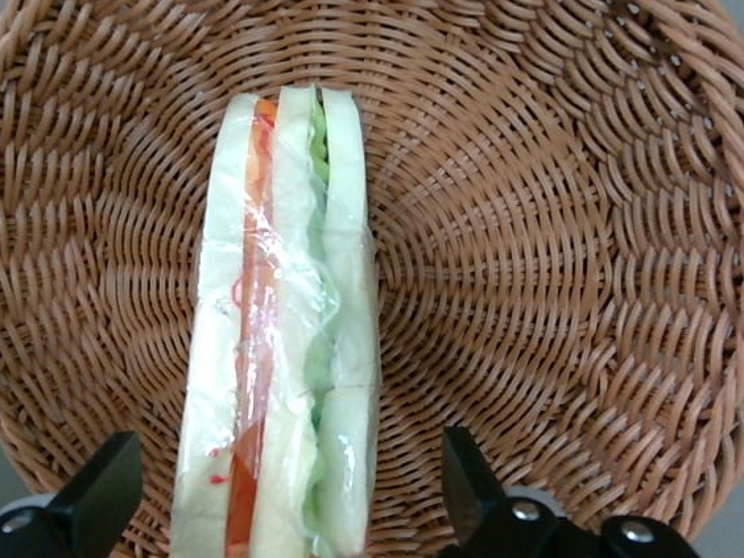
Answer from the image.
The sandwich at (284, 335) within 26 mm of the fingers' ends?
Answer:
No.
